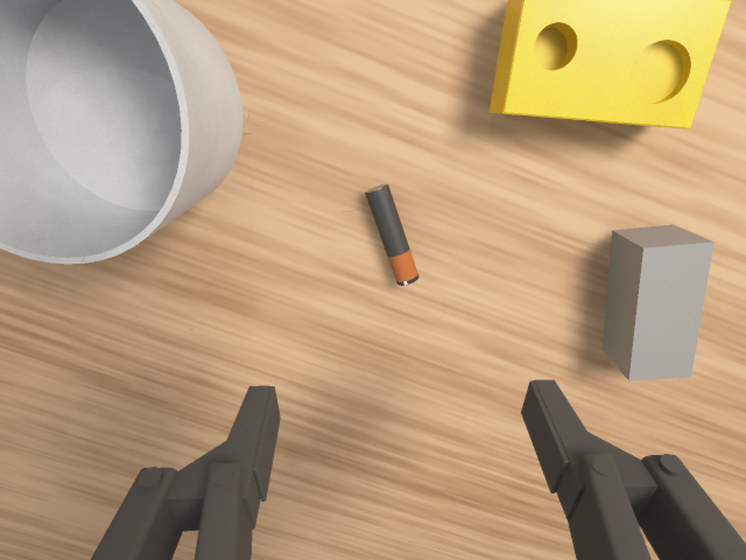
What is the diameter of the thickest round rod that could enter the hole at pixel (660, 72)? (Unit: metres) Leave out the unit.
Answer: 0.02
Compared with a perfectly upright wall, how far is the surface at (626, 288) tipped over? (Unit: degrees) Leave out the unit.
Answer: 0
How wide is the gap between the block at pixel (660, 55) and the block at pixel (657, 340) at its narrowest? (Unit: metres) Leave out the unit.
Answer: 0.04
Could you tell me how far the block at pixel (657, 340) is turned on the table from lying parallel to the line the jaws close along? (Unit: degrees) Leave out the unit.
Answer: 84
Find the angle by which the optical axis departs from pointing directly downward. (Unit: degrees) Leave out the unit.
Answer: 22
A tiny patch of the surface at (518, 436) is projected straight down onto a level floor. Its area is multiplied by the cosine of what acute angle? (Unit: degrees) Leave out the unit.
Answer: 0
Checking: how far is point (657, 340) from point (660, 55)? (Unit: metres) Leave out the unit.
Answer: 0.11
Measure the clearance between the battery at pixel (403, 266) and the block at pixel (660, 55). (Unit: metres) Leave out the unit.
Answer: 0.05
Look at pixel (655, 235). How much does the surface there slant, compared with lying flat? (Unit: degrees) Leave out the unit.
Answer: 90
